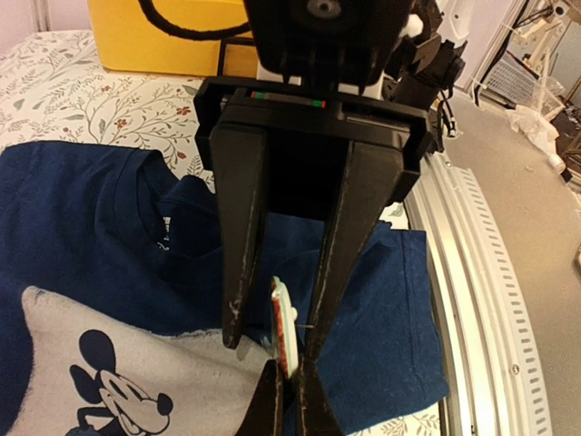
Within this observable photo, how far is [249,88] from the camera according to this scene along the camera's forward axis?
4.72 inches

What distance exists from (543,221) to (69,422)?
60.5 centimetres

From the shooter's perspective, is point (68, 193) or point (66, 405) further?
point (68, 193)

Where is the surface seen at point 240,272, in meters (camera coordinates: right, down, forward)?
(-0.016, 0.019, 0.100)

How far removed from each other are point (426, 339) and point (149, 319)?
20.9 cm

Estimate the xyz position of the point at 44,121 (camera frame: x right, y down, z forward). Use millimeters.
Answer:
(-295, -112, 283)

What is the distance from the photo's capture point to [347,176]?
0.104 m

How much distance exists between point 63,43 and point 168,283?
53.9cm

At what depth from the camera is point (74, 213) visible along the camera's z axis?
219 mm

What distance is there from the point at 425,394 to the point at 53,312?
0.257 metres

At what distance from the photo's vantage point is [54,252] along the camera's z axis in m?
0.194

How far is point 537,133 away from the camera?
551mm

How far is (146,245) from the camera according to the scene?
219 mm

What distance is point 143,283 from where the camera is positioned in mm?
192

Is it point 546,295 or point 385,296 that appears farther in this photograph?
point 546,295

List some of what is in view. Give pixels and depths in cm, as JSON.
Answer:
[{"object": "brooch", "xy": [281, 319], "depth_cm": 9.2}, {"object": "clothing", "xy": [91, 227], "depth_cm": 21.6}]

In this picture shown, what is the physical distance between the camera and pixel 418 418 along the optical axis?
0.598 feet

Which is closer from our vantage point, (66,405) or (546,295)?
(66,405)
